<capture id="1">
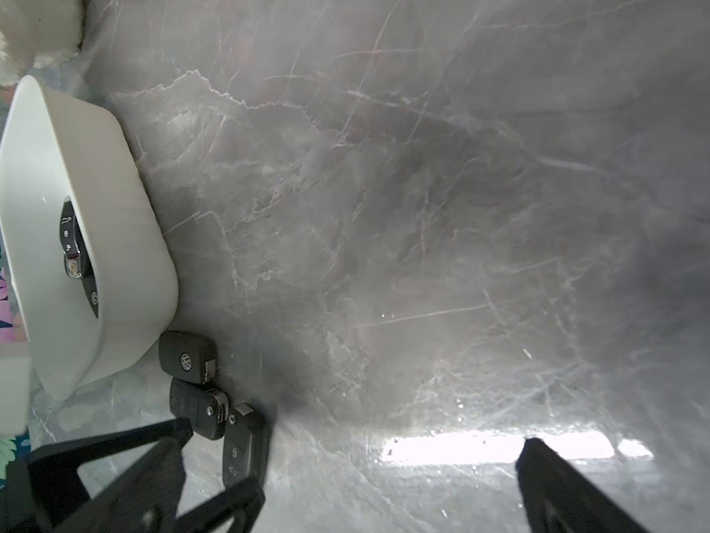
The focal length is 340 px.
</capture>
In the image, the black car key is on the left.
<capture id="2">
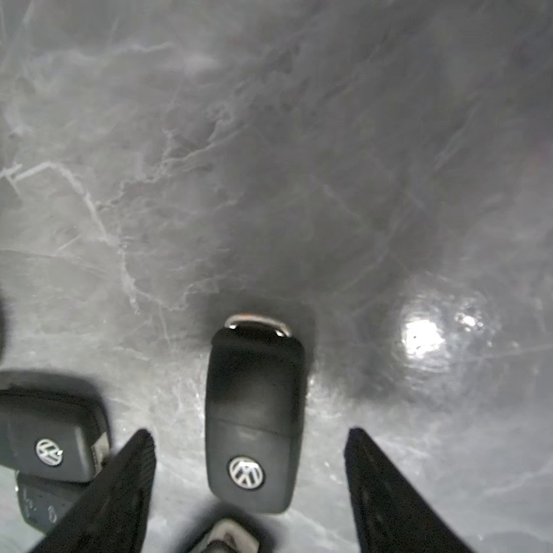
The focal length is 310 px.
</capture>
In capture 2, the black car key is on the left.
